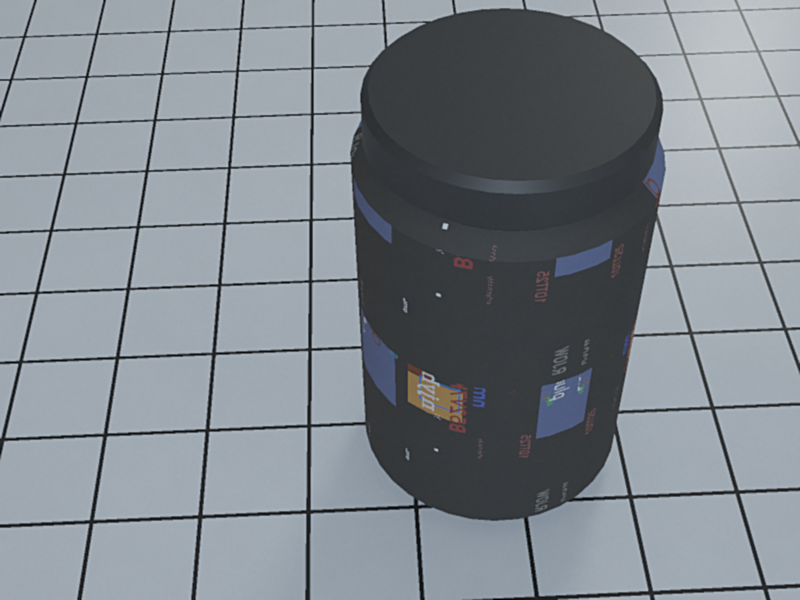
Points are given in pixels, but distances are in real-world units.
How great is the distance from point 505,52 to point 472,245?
55 mm

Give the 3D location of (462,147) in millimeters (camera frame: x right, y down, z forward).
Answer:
(14, -35, 268)

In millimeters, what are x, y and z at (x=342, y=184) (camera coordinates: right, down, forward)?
(-23, -45, 463)

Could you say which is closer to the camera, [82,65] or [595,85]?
[595,85]

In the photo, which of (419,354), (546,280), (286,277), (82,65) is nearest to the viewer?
(546,280)

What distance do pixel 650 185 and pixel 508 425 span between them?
75 millimetres

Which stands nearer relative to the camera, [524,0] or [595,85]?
[595,85]

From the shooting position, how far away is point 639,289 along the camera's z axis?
1.011ft

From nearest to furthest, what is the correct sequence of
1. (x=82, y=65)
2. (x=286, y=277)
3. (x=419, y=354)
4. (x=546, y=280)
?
(x=546, y=280)
(x=419, y=354)
(x=286, y=277)
(x=82, y=65)

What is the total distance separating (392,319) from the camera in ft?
1.00

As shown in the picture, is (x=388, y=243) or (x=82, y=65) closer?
(x=388, y=243)

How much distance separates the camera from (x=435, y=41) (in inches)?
11.71

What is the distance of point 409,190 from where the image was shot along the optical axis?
272 mm

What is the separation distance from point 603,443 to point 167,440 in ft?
0.45

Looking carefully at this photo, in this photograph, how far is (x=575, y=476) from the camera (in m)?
0.34

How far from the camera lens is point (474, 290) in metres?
0.28

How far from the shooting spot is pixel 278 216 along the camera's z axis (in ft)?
1.48

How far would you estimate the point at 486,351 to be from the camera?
29.4cm

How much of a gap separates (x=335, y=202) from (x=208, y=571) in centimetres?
16.4

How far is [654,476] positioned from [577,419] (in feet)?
0.19

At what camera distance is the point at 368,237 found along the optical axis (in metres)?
0.29

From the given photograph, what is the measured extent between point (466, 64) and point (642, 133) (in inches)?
1.90

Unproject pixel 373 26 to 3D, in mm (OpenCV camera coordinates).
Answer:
(-12, -125, 539)
